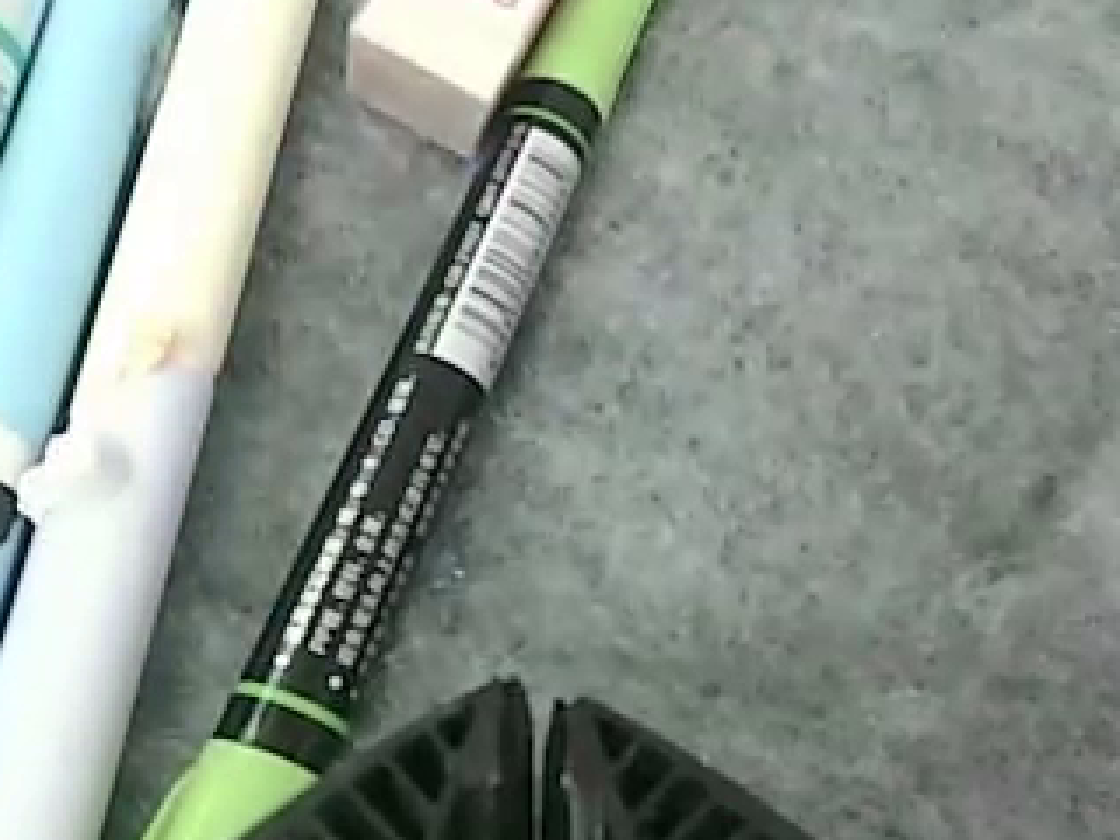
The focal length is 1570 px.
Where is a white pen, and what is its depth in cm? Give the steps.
Location: (110, 488)
Edges: (27, 479), (179, 519)
Apparent size = √((179 - 27)² + (519 - 479)²) = 157 px
Physical size ≈ 1.4 cm
Distance from the camera = focal length × physical size / apparent size = 1570 × 1.4 / 157 = 14.0 cm
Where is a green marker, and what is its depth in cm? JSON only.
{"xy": [288, 722], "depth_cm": 14.4}
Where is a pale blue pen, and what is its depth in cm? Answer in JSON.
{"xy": [47, 225], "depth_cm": 14.8}
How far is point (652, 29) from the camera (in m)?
0.177
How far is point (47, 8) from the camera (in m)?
0.155
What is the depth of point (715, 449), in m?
0.166
